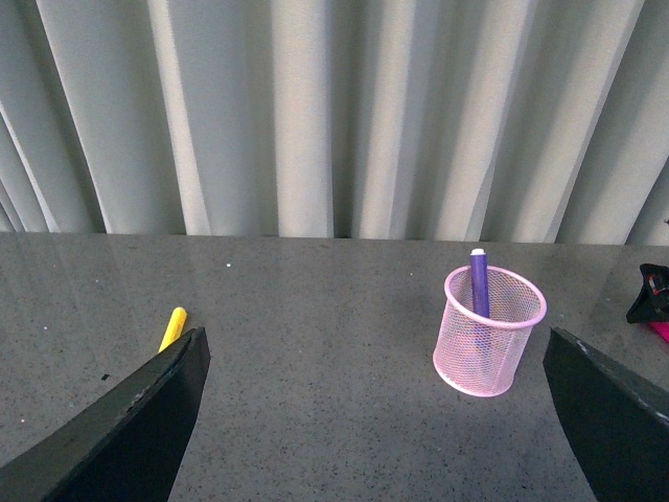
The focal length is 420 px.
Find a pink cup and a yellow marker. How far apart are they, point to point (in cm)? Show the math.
Pink cup: at (491, 333), depth ≈ 35.4 cm
Yellow marker: at (172, 327), depth ≈ 45.4 cm
Gap across the image ≈ 31.0 cm
Depth gap = 45.4 - 35.4 = 10.0 cm
Distance = √(gap across the image² + depth gap²) = √(31.0² + 10.0²) = 32.6 cm
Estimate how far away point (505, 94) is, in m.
0.53
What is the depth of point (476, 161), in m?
0.59
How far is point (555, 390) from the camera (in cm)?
9.6
